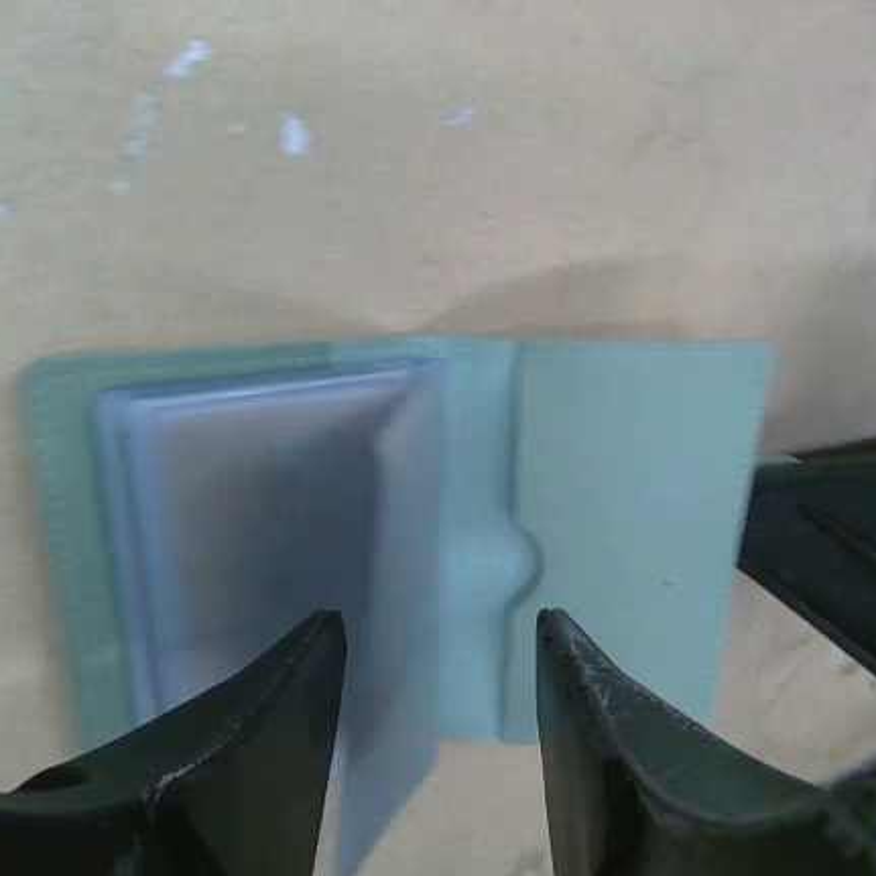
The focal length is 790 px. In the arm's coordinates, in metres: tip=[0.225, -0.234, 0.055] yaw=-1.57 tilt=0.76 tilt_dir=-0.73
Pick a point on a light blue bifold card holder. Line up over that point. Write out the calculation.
Light blue bifold card holder: at (433, 488)
Spot straight below the gripper: (356, 565)
Offset right in the picture ≈ 0.021 m
Offset up in the picture ≈ 0.015 m
Picture right, in the arm's axes = (cos(yaw), sin(yaw)) = (cos(-1.57), sin(-1.57)) = (0.001, -1.000)
Picture up, in the arm's axes = (-sin(yaw), cos(yaw)) = (1.000, 0.001)
Move = offset right * picture right + offset up * picture up = 0.021 * (0.001, -1.000) + 0.015 * (1.000, 0.001) = (0.015, -0.021) m
Target = tip + move = (0.225, -0.234) + (0.015, -0.021) = (0.240, -0.255) m
Distance to move = sqrt(0.015^2 + (-0.021)^2) = 0.026 m
Lined up already (within 0.02 m)? 0.026 >= 0.02, so no
